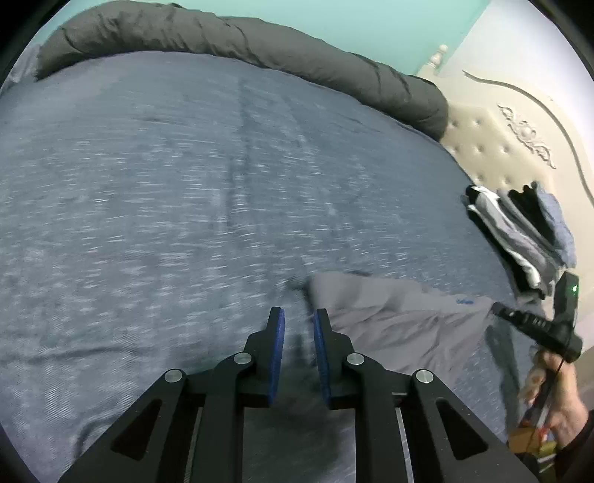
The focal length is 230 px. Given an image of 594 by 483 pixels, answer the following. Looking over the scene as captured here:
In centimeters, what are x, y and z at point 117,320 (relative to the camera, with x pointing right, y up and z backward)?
(-12.2, -4.5, -11.3)

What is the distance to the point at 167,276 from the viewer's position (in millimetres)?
146

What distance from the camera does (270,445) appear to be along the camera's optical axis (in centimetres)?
10.8

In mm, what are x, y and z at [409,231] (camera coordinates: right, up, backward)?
(171, 34, -323)

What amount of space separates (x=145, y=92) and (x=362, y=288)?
0.448 m

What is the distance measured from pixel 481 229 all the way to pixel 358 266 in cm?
55.6

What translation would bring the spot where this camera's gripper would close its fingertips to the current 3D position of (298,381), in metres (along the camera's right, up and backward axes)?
(0.001, -0.054, -0.011)

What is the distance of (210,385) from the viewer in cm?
6.2

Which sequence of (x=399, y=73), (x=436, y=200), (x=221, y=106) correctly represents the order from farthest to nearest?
(x=399, y=73) → (x=436, y=200) → (x=221, y=106)

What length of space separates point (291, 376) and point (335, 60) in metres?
0.913

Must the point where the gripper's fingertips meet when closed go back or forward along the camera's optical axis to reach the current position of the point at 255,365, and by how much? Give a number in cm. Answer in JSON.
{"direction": "back", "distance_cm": 5.4}

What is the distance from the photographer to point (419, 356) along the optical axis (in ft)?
0.599

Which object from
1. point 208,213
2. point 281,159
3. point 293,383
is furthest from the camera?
point 281,159

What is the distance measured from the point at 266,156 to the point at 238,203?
9.7 cm

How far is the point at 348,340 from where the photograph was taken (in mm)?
93

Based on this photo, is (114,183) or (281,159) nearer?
(114,183)

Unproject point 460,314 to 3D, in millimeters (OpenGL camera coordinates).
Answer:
(209, -79, -234)

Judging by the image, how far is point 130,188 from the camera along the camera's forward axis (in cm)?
16.2

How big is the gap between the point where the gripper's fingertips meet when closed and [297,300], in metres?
0.049

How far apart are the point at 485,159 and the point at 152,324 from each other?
114.9 centimetres

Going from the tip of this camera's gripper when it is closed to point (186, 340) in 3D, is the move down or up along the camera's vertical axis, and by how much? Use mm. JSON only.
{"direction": "down", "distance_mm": 22}

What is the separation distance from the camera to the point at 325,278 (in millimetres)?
194

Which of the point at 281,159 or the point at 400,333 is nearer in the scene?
the point at 400,333

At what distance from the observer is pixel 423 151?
2.238 ft

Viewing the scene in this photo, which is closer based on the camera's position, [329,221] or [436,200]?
[329,221]

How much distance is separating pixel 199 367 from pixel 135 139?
249 mm

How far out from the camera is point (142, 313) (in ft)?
0.410
